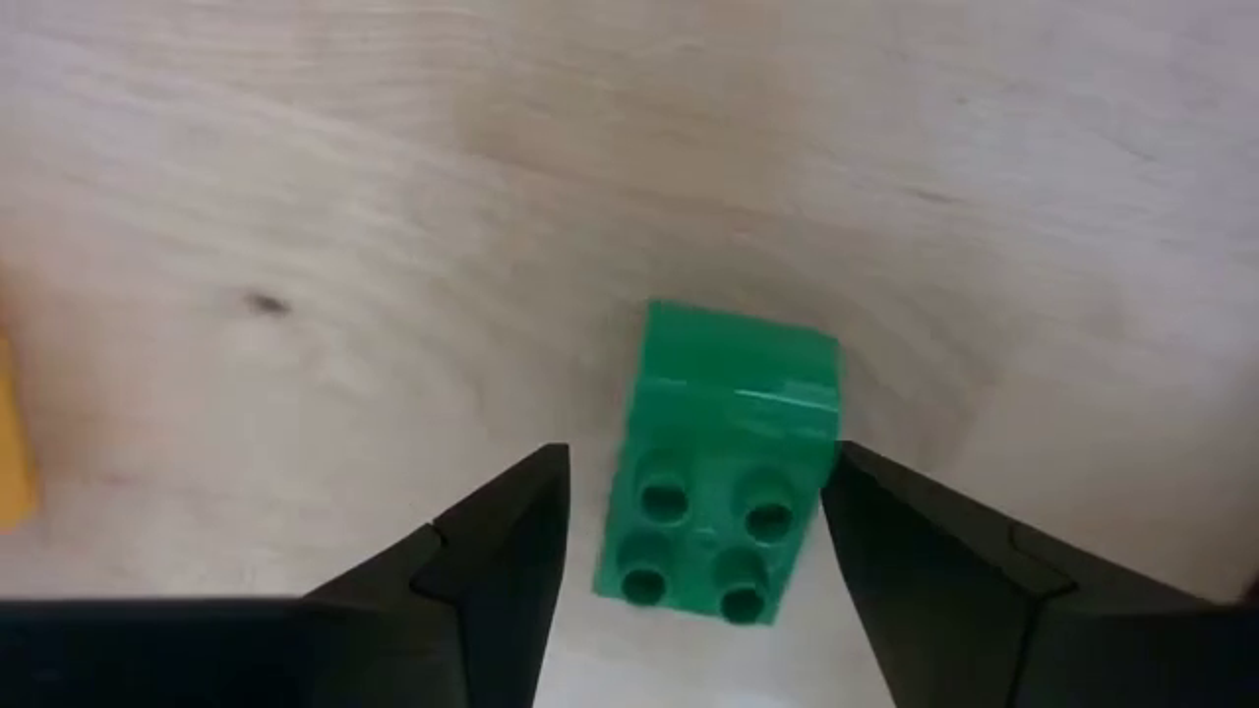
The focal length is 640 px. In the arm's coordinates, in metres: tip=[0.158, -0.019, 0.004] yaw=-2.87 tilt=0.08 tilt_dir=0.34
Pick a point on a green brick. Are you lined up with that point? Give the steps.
Green brick: pixel (732, 421)
Where the gripper would land: (694, 467)
Gap right in the picture ≈ 0.005 m
Gap up in the picture ≈ 0.014 m
Picture right, in the arm's axes = (cos(yaw), sin(yaw)) = (cos(-2.87), sin(-2.87)) = (-0.963, -0.268)
Picture up, in the arm's axes = (-sin(yaw), cos(yaw)) = (0.268, -0.963)
Move = gap right * picture right + gap up * picture up = 0.005 * (-0.963, -0.268) + 0.014 * (0.268, -0.963) = (-0.001, -0.015) m
New position = tip + move = (0.158, -0.019) + (-0.001, -0.015) = (0.157, -0.034) m
Length of the move = sqrt((-0.001)^2 + (-0.015)^2) = 0.015 m
Lined up (within 0.02 m)? 0.015 < 0.02, so yes
